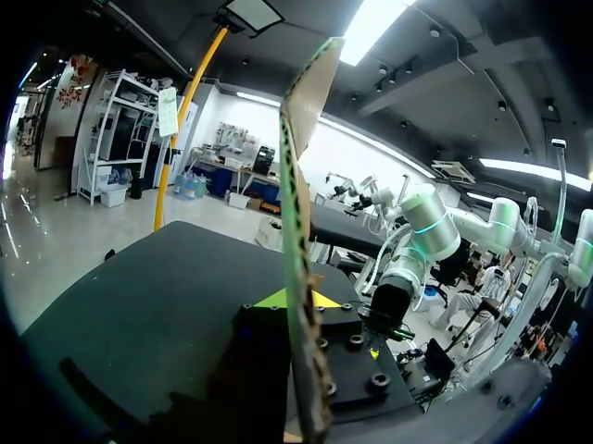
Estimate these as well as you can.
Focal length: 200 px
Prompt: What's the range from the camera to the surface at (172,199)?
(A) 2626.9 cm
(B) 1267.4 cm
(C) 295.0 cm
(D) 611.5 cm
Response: (C) 295.0 cm

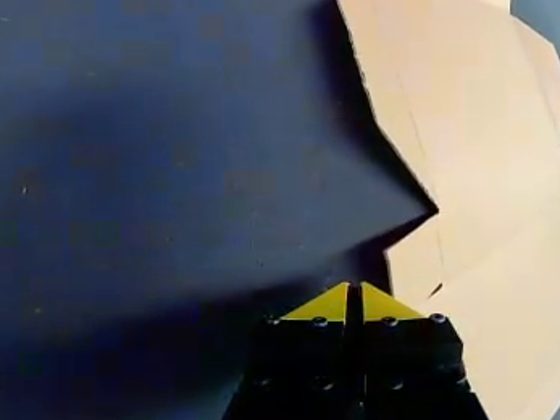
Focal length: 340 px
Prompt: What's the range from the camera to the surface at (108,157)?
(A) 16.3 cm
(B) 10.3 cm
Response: (B) 10.3 cm

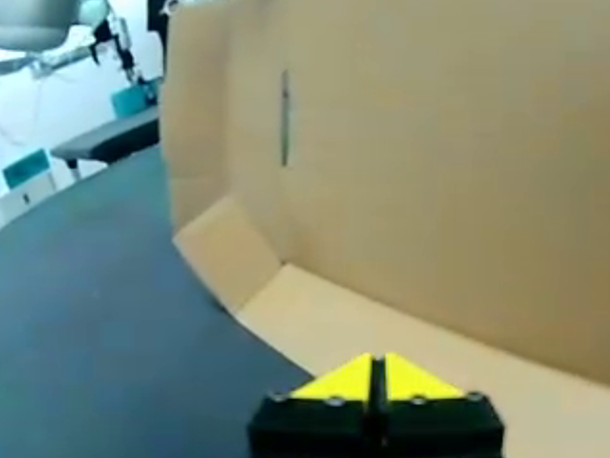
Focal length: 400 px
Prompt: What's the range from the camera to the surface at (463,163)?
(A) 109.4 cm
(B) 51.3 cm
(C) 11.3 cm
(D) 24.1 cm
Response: (C) 11.3 cm

